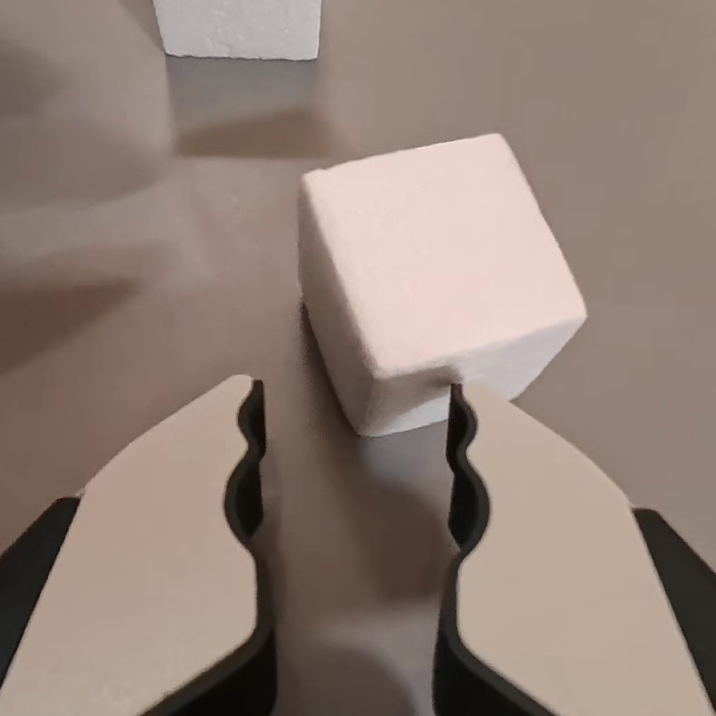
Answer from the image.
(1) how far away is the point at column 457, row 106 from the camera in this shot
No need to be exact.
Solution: 22 centimeters
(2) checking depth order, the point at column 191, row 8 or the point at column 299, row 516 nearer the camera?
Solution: The point at column 299, row 516
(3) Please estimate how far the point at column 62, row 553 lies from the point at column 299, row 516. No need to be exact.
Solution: 8 centimeters
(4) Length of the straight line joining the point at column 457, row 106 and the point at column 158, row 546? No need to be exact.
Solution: 19 centimeters
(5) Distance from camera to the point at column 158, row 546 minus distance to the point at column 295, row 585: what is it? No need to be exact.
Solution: -7 centimeters
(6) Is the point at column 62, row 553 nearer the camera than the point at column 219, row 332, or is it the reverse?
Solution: The point at column 62, row 553
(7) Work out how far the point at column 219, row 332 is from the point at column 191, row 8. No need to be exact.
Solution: 10 centimeters
